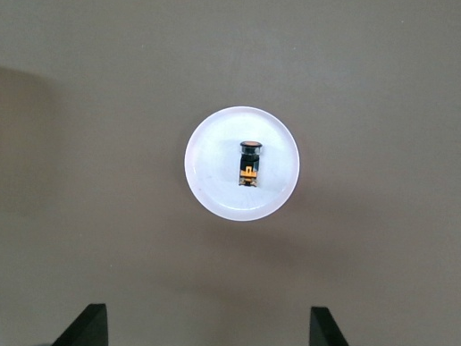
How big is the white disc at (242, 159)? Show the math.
True size ≈ 18.5 cm
Opposite edges: (242, 106), (242, 220)
Apparent size = 220 - 106 = 114 px
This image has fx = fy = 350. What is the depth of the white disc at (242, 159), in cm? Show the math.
Distance from the camera = focal length · true size / apparent size = 350 · 18.5 / 114 = 56.8 cm
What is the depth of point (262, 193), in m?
0.575
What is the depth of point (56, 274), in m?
0.656
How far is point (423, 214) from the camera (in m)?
0.559
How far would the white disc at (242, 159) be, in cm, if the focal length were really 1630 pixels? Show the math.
Distance from the camera = focal length · true size / apparent size = 1630 · 18.5 / 114 = 264.5 cm
